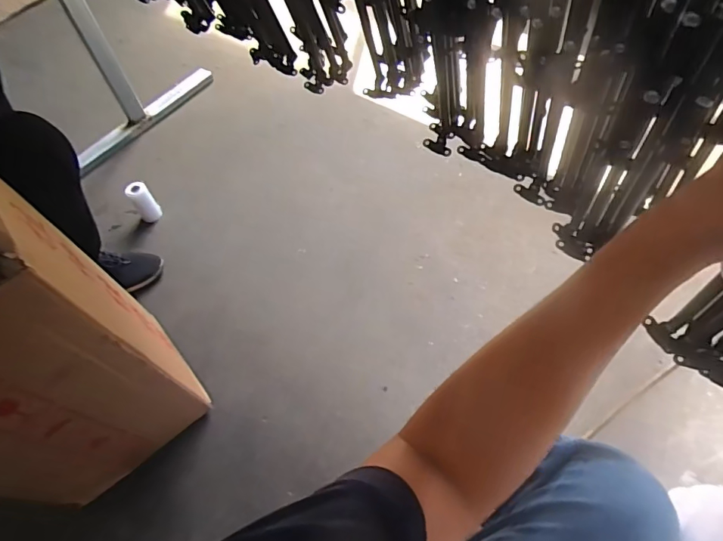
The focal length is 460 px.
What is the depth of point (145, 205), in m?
1.136
